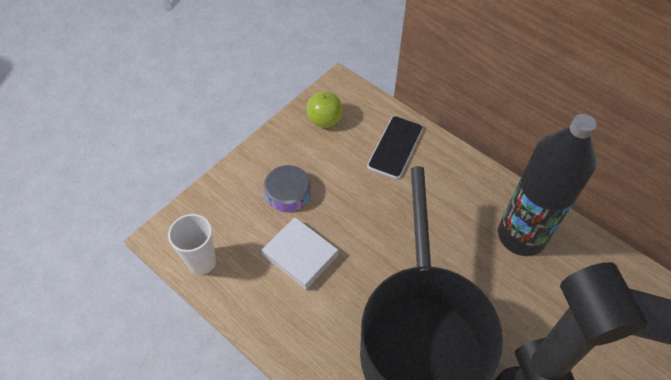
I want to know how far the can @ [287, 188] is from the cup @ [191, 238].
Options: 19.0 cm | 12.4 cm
19.0 cm
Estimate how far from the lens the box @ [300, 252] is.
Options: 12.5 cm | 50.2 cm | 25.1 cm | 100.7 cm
100.7 cm
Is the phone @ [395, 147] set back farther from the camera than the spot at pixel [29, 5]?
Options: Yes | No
No
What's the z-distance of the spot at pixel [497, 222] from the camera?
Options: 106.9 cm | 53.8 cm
106.9 cm
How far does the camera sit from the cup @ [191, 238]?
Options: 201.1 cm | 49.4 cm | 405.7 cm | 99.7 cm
99.7 cm
